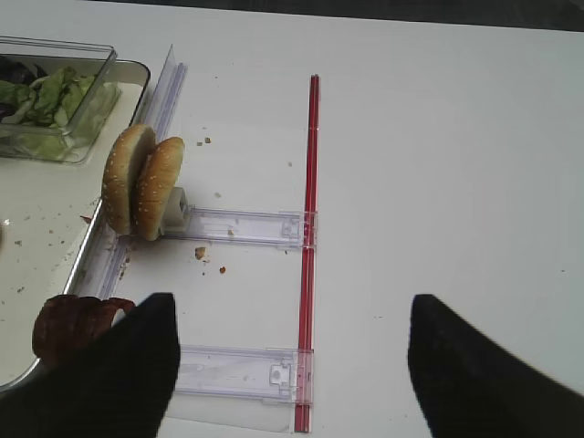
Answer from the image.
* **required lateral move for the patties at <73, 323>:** left
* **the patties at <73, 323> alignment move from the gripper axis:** left: 137 mm and down: 97 mm
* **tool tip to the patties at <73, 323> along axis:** 135 mm
